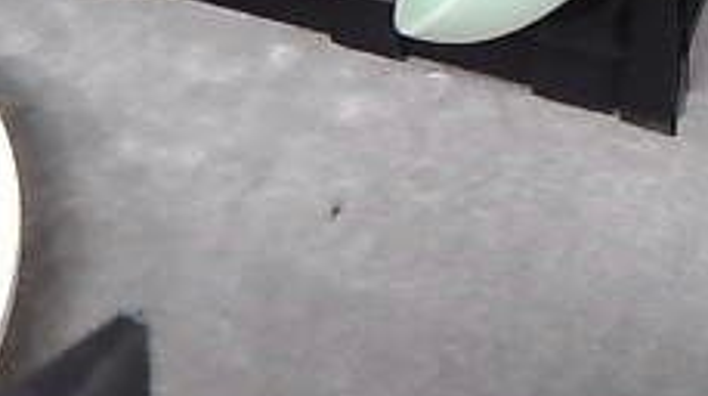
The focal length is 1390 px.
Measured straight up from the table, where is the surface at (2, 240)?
18 mm
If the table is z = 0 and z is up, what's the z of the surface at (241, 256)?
0 mm
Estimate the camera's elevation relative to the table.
320 mm
